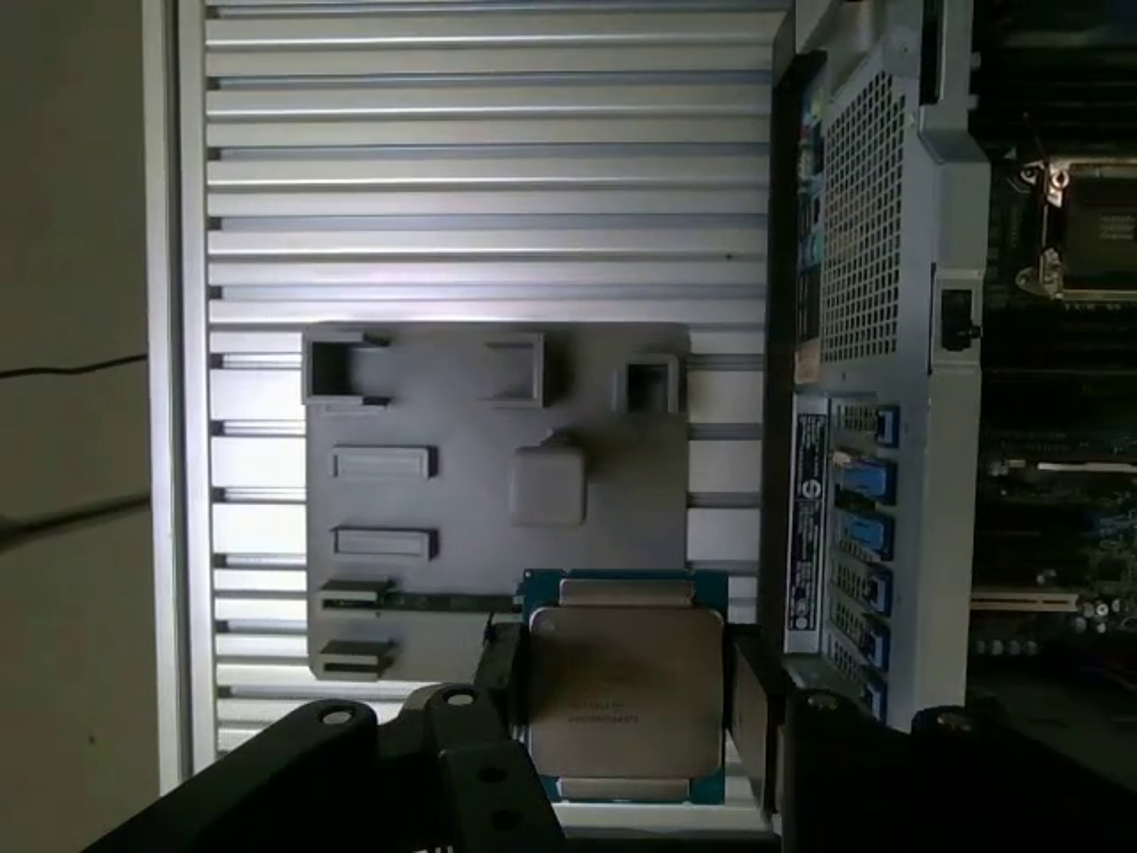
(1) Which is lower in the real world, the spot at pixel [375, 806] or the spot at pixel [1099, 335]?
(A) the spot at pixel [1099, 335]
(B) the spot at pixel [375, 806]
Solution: (A) the spot at pixel [1099, 335]
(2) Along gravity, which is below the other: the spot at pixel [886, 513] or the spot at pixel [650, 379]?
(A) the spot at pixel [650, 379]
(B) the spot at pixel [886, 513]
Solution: (A) the spot at pixel [650, 379]
